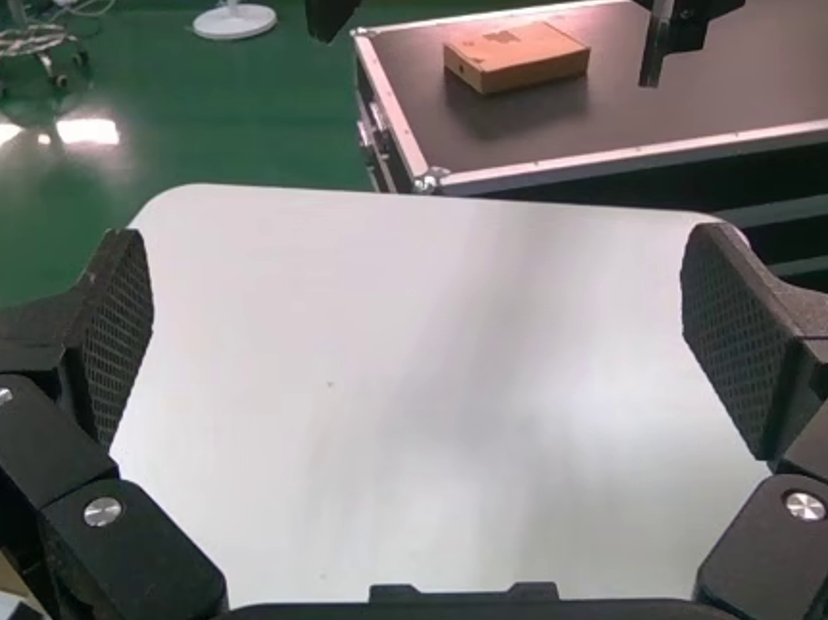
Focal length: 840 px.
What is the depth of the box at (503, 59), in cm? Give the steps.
Actual span ≈ 27.1 cm
Opposite edges: (449, 70), (581, 44)
Apparent span = √((581 − 449)² + (70 − 44)²) = 135 px
Depth = focal length × actual span ÷ apparent span = 840 × 27.1 ÷ 135 = 168.6 cm
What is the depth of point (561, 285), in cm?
69.2
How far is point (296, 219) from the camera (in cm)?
78.8
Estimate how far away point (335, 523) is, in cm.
51.2
